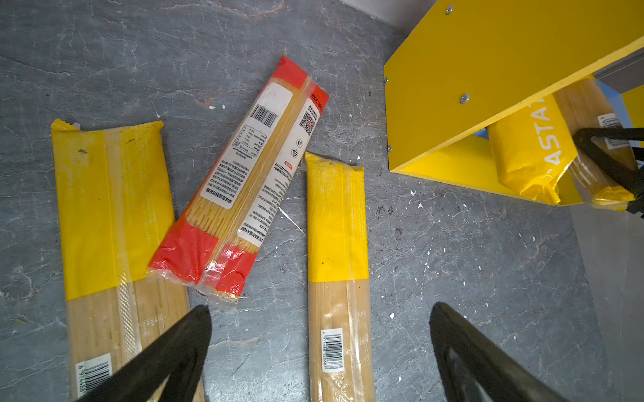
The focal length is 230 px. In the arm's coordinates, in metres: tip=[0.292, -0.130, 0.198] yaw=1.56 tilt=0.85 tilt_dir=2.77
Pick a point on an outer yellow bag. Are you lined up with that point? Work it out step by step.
Outer yellow bag: pixel (111, 215)
Spot straight below the gripper: (259, 287)
Gap right in the picture ≈ -0.138 m
Gap up in the picture ≈ 0.063 m
Picture right, in the arm's axes = (cos(yaw), sin(yaw)) = (cos(1.56), sin(1.56)) = (0.011, 1.000)
Picture up, in the arm's axes = (-sin(yaw), cos(yaw)) = (-1.000, 0.011)
Move = gap right * picture right + gap up * picture up = -0.138 * (0.011, 1.000) + 0.063 * (-1.000, 0.011) = (-0.065, -0.137) m
Target = tip + move = (0.292, -0.130) + (-0.065, -0.137) = (0.227, -0.267) m
Distance to move = sqrt((-0.065)^2 + (-0.137)^2) = 0.152 m
Lined up (within 0.02 m)? 0.152 >= 0.02, so no
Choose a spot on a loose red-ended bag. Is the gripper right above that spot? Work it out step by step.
Loose red-ended bag: pixel (244, 174)
Spot straight below the gripper: (259, 287)
Gap right in the picture ≈ -0.029 m
Gap up in the picture ≈ 0.115 m
Picture right, in the arm's axes = (cos(yaw), sin(yaw)) = (cos(1.56), sin(1.56)) = (0.011, 1.000)
Picture up, in the arm's axes = (-sin(yaw), cos(yaw)) = (-1.000, 0.011)
Move = gap right * picture right + gap up * picture up = -0.029 * (0.011, 1.000) + 0.115 * (-1.000, 0.011) = (-0.115, -0.028) m
Target = tip + move = (0.292, -0.130) + (-0.115, -0.028) = (0.177, -0.158) m
Distance to move = sqrt((-0.115)^2 + (-0.028)^2) = 0.118 m
Lined up (within 0.02 m)? 0.118 >= 0.02, so no
